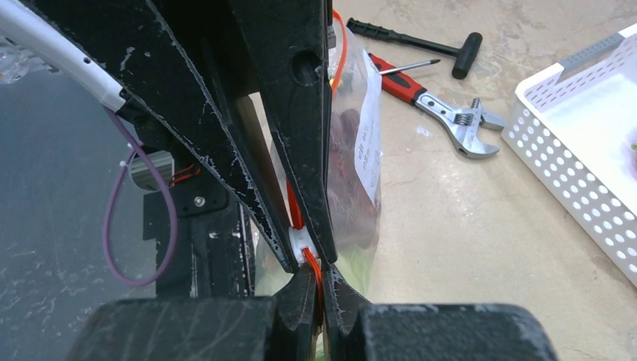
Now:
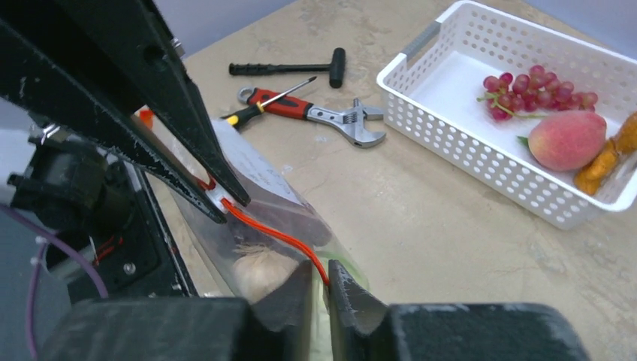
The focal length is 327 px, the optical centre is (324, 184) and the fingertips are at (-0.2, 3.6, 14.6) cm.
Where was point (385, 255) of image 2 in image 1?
[454, 283]
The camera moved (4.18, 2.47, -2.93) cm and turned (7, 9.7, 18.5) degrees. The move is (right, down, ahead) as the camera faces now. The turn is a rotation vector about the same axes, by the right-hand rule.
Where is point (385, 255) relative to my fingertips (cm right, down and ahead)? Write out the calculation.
Same point in image 1: (454, 283)
Lens distortion: small
Without the rotation = (454, 283) rotated by (-7, -9.7, -18.5) degrees = (428, 283)
Shift in x = 428 - 385 = 43 px
Pixels from centre = 428 - 324 = 104 px
Depth = (focal length × move right - pixels from centre × move ahead) / shift = (327 × 4.18 - 104 × (-2.93)) / 43 = (1366.86 - (-304.72)) / 43 = 1671.58 / 43 = 38.9 cm
Right of the camera = (x - centre x) × depth / focal length = (385 - 324) × 38.9 / 327 = 7.3 cm
Down from the camera = (y - centre y) × depth / focal length = (255 - 184) × 38.9 / 327 = 8.4 cm
Offset = (right, down, depth) - fingertips = (7.3, 8.4, 38.9) - (-0.2, 3.6, 14.6) = (7.5, 4.8, 24.3) cm
Would closing now pinch that exact spot? no
